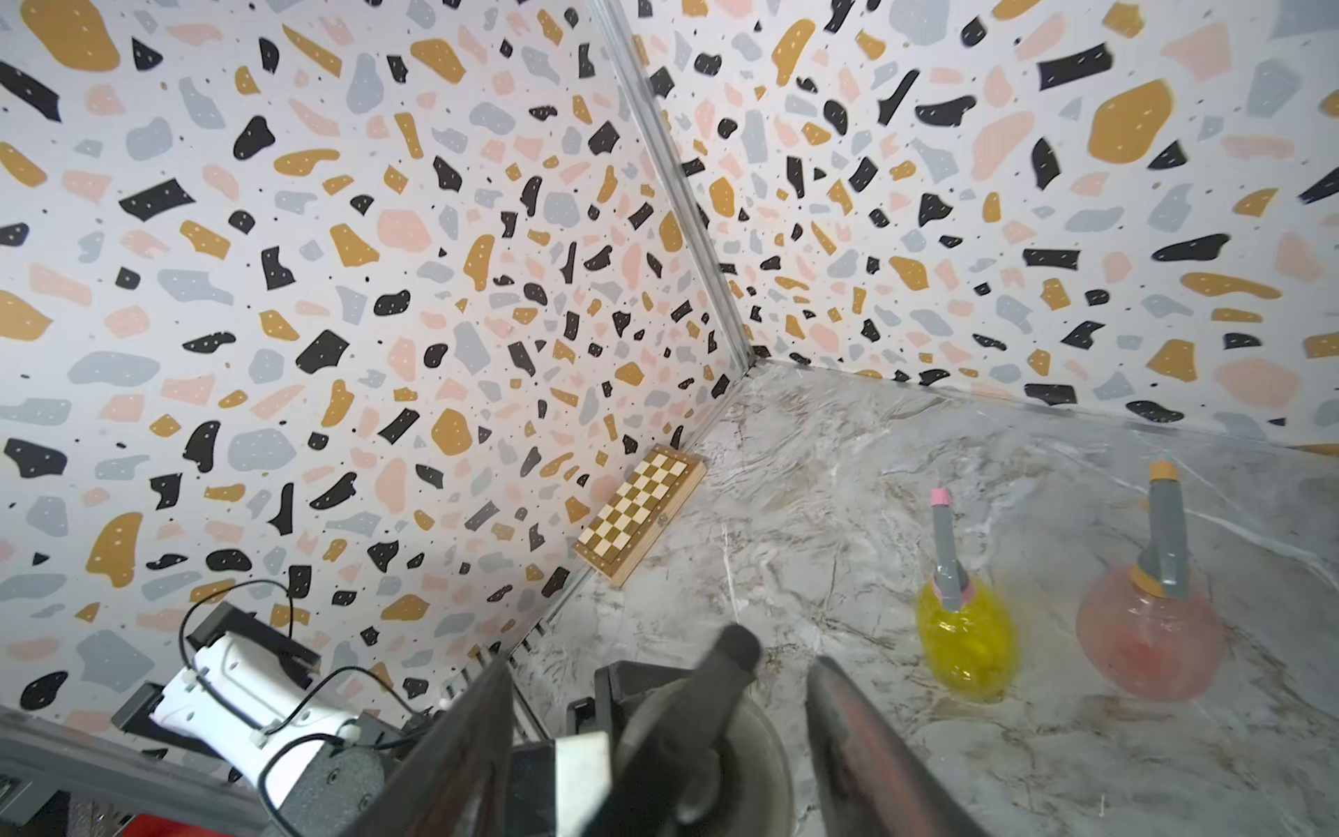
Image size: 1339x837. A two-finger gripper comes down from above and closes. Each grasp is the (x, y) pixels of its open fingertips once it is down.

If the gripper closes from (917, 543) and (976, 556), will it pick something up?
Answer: Yes

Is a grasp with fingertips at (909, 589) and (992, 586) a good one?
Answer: Yes

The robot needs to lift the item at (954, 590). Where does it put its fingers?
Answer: [[924, 554], [971, 555]]

